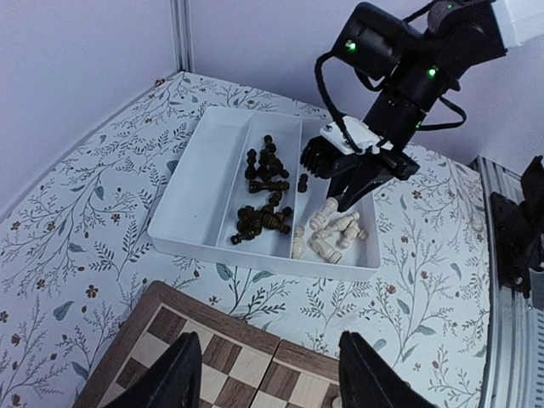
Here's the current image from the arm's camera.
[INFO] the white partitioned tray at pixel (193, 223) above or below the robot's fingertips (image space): above
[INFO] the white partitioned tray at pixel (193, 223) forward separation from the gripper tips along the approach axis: 24.6 cm
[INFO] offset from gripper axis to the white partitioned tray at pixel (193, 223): 9.7 cm left, then 9.2 cm down
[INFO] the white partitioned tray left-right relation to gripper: left
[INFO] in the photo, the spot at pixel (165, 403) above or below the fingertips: below
